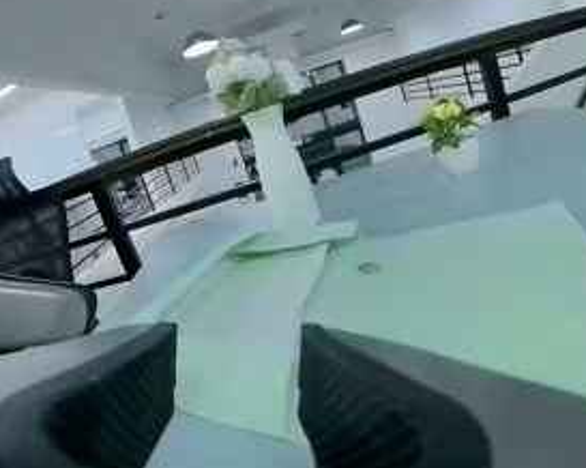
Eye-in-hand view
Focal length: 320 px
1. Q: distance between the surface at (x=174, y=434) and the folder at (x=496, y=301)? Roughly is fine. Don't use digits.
Thirty-two centimetres.
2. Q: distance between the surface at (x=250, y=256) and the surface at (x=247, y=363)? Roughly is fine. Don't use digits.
Twenty-five centimetres.
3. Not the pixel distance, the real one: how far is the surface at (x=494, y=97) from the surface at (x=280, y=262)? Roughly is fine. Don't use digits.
One hundred centimetres.
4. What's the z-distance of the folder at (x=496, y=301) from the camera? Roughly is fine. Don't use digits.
Thirty centimetres.
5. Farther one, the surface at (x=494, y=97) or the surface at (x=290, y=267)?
The surface at (x=494, y=97).
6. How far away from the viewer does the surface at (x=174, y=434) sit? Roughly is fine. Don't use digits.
Twenty-six centimetres.
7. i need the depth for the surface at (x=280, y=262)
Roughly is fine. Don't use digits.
Fifty centimetres.
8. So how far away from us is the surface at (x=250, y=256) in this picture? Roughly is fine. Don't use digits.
Fifty-five centimetres.
